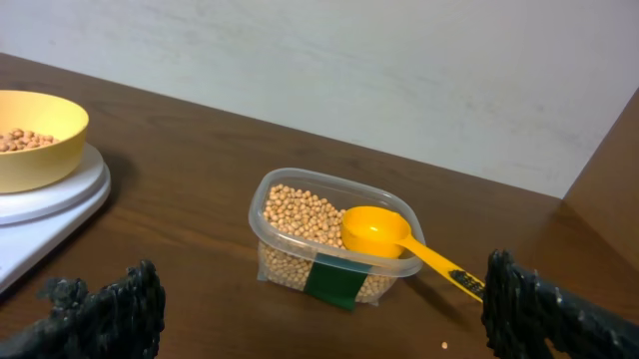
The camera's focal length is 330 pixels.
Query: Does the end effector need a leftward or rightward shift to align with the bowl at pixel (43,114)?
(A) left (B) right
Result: (A) left
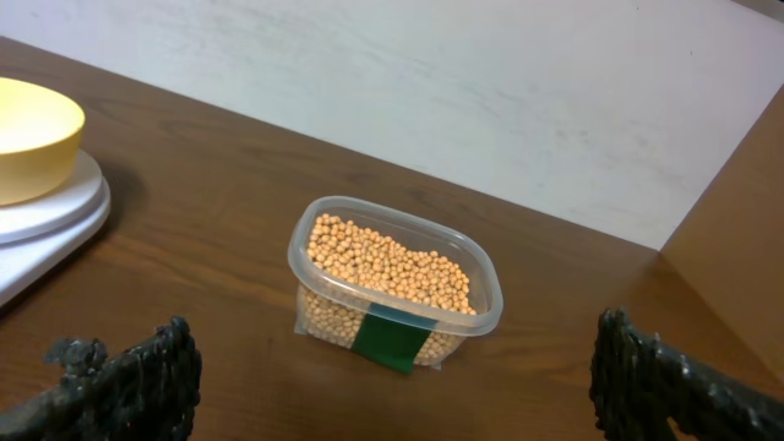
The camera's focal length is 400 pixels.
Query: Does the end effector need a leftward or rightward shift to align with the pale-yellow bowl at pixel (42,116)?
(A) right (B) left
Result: (B) left
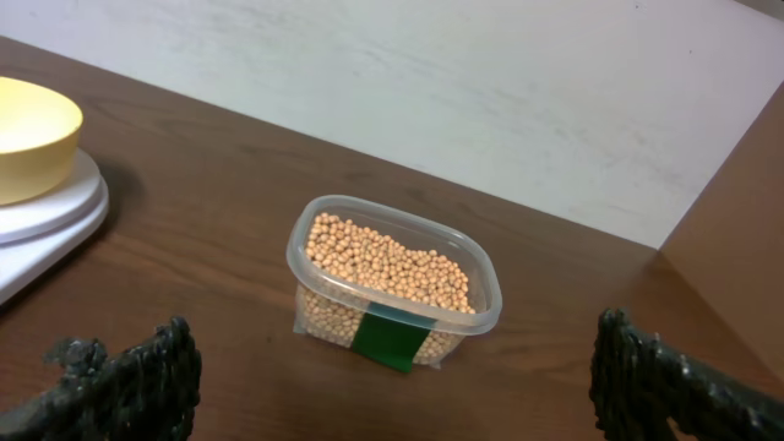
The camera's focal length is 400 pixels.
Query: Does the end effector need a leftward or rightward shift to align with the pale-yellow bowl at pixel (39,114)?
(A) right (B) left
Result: (B) left
